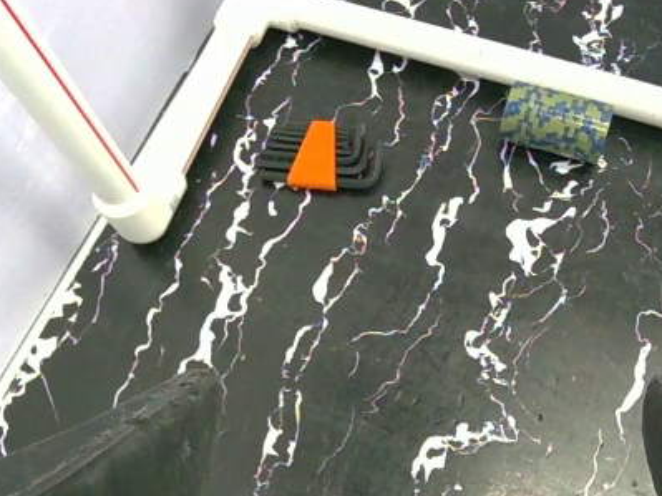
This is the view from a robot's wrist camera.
The blue-yellow chip roll at pixel (558, 125) and the point at (17, 14) are 29.7 cm apart.
The photo places the blue-yellow chip roll at pixel (558, 125) at a depth of 44.3 cm.
The point at (324, 485) lies at roughly 39.6 cm from the camera.
The depth of the point at (40, 118) is 35.4 cm.
From where the picture was taken, the point at (558, 332) is about 41.7 cm away.
